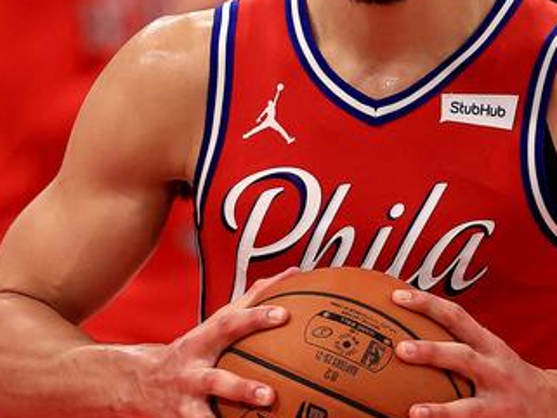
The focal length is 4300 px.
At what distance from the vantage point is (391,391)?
5.61 m

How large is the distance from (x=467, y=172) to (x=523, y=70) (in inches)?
7.3

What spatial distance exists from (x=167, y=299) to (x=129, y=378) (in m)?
4.37

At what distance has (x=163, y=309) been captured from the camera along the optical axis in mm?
10356

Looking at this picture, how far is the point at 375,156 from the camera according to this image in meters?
6.26

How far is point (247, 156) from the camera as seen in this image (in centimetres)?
632

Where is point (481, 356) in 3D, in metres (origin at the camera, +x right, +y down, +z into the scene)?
(0.27, 0.19, 5.66)

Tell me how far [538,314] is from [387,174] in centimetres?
32

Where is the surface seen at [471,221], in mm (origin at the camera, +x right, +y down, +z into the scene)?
(278, 18, 6197)

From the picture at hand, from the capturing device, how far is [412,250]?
6191 mm

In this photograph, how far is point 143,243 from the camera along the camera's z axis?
651 cm

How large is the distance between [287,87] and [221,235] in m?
0.24

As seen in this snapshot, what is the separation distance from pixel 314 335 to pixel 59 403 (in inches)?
26.7

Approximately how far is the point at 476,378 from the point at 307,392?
227 millimetres

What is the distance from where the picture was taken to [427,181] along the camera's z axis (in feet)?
20.4

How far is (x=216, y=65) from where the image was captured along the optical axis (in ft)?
21.1

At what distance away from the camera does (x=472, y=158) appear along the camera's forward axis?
6223 mm

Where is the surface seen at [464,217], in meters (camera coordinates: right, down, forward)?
(0.27, 0.01, 6.19)
